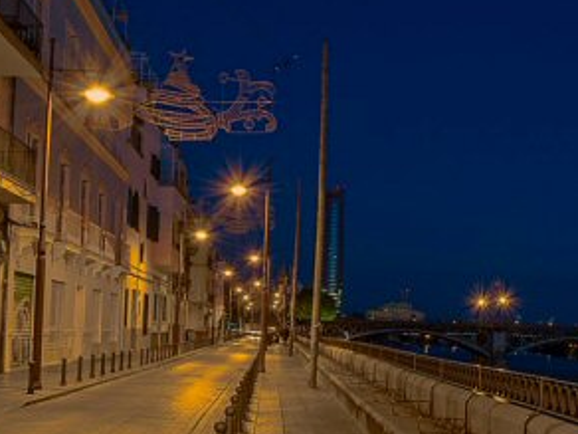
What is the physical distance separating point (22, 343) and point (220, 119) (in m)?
12.9

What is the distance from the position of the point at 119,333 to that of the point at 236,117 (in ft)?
103

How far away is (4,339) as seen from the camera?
2971cm

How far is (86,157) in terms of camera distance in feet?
136

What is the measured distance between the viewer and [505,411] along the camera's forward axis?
10980mm

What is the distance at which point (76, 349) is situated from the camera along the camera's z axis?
4108 centimetres

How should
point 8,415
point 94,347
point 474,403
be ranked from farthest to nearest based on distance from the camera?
point 94,347 > point 8,415 > point 474,403

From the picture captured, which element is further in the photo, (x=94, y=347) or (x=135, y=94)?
(x=94, y=347)

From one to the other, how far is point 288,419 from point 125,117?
21.8 metres

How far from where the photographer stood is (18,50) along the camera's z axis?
2659 centimetres

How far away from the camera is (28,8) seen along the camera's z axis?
27.9 meters

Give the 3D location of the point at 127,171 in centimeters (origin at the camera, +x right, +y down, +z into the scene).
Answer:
(-806, -227, 5393)

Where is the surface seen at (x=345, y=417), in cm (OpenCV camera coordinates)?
(114, 405, 2198)

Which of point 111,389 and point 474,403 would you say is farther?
point 111,389

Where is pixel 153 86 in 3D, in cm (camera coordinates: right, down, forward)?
(-299, -288, 2381)

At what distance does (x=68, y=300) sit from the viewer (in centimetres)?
3908

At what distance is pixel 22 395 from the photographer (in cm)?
2269

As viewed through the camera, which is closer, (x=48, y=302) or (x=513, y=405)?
(x=513, y=405)

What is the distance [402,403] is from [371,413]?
2543 millimetres

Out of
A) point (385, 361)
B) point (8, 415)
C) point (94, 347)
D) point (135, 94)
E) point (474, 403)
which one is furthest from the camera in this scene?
point (94, 347)

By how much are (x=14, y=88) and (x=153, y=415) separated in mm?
13220

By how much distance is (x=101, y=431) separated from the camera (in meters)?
17.1

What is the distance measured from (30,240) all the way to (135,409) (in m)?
11.6
